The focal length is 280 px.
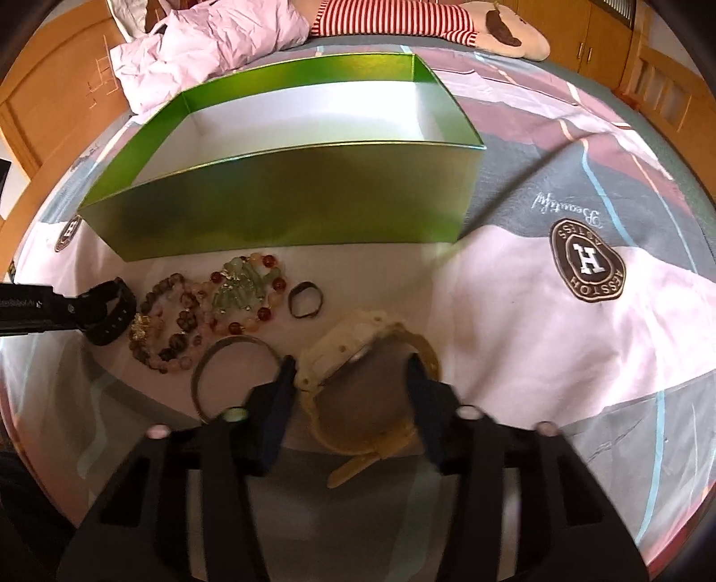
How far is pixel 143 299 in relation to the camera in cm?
16.3

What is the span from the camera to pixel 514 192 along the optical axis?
0.172 metres

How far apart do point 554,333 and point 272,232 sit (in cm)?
18.3

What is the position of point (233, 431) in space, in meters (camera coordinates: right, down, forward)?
(-0.033, 0.039, 0.064)

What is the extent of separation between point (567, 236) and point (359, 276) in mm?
170

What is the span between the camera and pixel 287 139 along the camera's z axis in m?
0.242

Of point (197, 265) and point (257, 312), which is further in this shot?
point (197, 265)

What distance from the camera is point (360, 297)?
153 mm

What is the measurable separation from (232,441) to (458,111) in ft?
0.604

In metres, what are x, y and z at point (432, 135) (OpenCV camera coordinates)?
(0.065, -0.129, 0.195)

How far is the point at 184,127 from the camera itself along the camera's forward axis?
24.1 centimetres

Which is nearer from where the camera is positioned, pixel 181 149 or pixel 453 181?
pixel 453 181

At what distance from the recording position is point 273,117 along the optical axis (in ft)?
0.876

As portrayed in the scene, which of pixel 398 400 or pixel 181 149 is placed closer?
pixel 398 400

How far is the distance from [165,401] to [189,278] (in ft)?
0.279

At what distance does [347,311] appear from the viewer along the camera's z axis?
150 mm

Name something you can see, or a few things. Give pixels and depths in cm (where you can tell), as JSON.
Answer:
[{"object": "striped plush toy", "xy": [447, 19]}, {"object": "small dark ring", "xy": [305, 302]}, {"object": "cream watch", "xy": [356, 354]}, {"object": "green box", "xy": [291, 197], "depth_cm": 13.6}, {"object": "metal bangle", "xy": [233, 358]}, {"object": "bedspread", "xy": [559, 358], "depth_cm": 12.5}]

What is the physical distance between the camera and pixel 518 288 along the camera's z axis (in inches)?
5.87
